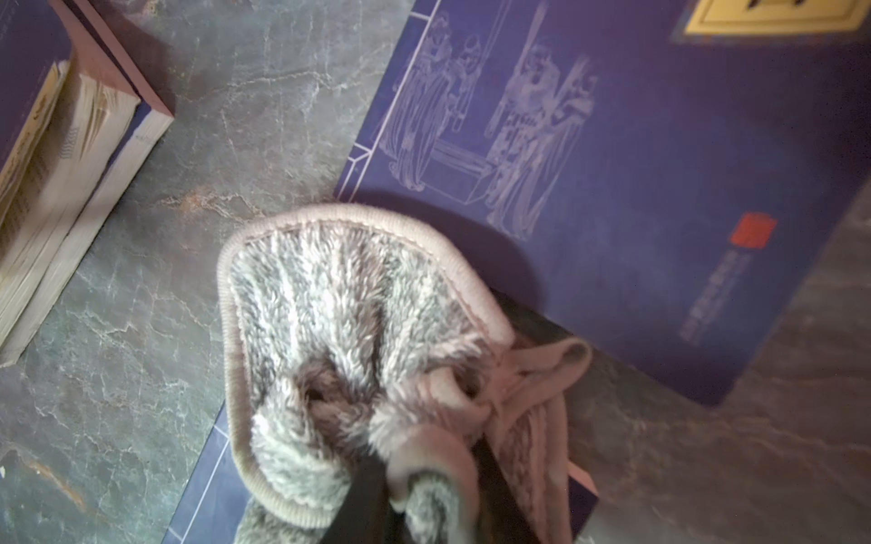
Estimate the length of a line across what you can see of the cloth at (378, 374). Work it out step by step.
True size ≈ 12.4 cm
Edge pixels: (226, 374), (581, 374)
Size in pixels = 581 - 226 = 355 px
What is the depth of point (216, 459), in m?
0.14
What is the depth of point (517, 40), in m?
0.10
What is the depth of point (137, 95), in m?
0.15
